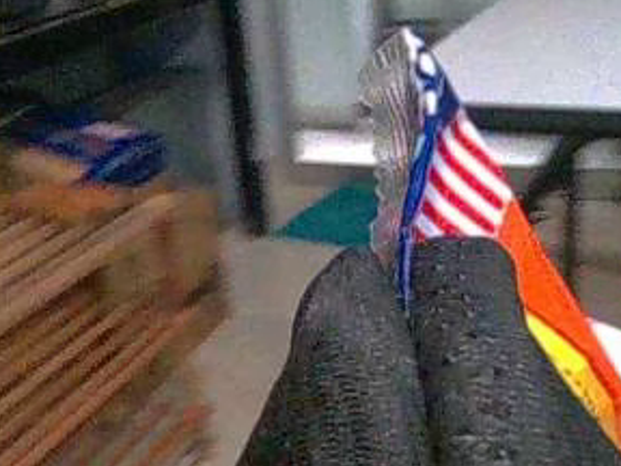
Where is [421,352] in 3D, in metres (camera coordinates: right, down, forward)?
(0.009, 0.010, 0.074)

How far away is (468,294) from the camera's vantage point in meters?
0.079

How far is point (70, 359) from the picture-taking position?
1.221m

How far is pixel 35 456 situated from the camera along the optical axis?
3.402 ft

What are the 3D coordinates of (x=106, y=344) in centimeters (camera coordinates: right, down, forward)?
(-28.6, 15.6, 124.6)

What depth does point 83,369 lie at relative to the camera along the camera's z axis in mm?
1202

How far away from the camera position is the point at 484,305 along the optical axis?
0.077m

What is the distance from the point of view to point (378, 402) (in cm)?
6.7

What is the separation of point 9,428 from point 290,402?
1.102 m

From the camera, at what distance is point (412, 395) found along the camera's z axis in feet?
0.225

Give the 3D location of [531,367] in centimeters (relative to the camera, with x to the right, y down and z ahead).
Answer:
(1.8, 1.1, 7.0)

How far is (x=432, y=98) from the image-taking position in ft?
0.311

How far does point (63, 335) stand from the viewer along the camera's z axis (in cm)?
127.1
